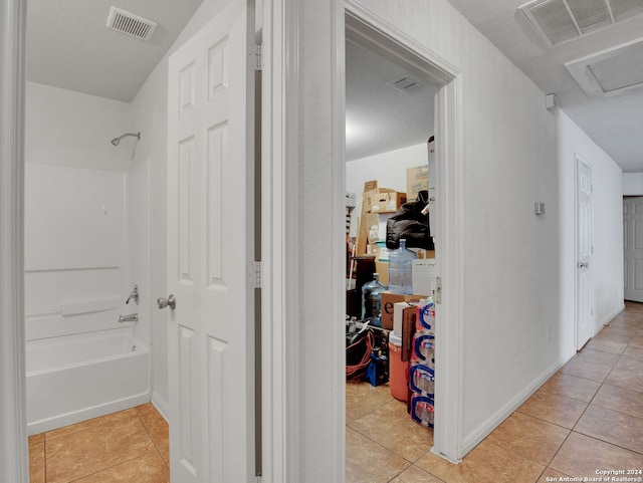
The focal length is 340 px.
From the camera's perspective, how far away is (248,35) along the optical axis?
118 centimetres

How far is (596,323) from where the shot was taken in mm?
4281

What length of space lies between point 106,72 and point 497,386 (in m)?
3.61

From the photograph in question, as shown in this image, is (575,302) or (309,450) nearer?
(309,450)

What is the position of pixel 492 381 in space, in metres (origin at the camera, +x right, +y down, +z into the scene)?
(1.07, 0.87, 2.13)

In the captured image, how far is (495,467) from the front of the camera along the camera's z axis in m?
1.78

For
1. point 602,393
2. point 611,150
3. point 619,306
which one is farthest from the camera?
point 619,306

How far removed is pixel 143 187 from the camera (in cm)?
279

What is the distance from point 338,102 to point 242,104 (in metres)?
0.34

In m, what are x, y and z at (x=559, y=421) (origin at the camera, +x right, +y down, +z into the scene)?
(1.55, 1.17, 2.22)

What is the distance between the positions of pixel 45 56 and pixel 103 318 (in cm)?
213

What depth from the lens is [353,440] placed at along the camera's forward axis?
6.79 feet

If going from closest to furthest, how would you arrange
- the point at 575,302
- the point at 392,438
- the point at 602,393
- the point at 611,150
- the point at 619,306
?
the point at 392,438 → the point at 602,393 → the point at 575,302 → the point at 611,150 → the point at 619,306

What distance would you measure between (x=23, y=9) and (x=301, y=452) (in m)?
1.33

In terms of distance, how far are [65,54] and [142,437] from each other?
8.65ft

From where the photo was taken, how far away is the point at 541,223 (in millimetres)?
2729

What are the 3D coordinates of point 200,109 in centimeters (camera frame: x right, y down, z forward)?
(-51, -55, 143)

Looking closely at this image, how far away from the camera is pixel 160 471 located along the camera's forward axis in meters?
1.81

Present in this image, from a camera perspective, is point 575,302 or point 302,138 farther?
point 575,302

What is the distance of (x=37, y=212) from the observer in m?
2.79

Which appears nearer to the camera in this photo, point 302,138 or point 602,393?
point 302,138

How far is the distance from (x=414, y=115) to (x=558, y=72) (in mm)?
1167

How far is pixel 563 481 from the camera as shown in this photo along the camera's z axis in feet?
5.48
